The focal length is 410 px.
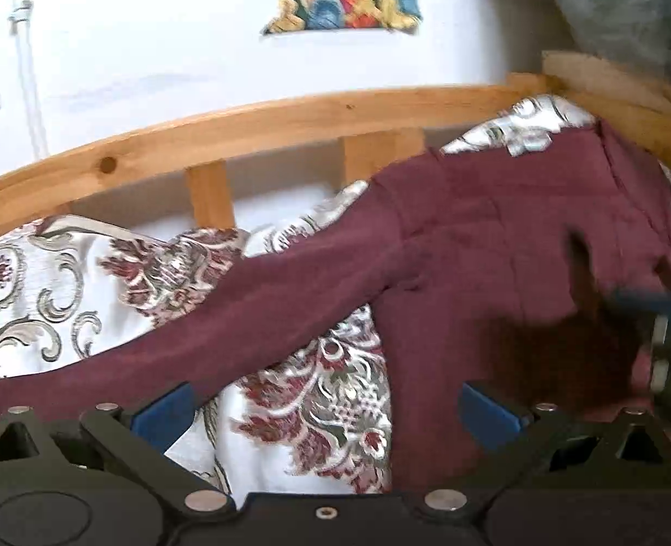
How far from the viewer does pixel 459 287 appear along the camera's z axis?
336mm

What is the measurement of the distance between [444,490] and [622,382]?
11.25 inches

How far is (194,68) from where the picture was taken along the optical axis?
0.434 meters

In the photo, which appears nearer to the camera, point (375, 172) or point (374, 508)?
point (374, 508)

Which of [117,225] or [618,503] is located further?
[117,225]

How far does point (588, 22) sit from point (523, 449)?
0.591 meters

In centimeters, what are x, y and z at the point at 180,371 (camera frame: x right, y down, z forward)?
(-11.9, 7.5, 29.3)

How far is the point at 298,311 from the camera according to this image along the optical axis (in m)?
0.325

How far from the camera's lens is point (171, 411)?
0.116m

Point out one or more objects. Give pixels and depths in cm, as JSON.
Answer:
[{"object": "wooden headboard", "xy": [224, 138], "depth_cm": 42.3}, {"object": "patterned bedspread", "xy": [22, 291], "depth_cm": 30.7}]

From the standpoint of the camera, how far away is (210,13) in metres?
0.412

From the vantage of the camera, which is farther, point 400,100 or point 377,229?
point 400,100

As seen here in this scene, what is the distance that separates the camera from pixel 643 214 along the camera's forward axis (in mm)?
360

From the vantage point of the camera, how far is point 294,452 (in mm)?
251

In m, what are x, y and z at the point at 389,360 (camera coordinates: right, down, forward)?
(0.039, 0.064, 0.293)

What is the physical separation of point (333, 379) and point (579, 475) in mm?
239

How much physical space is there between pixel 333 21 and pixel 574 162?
35.2cm

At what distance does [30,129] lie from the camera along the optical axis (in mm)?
375
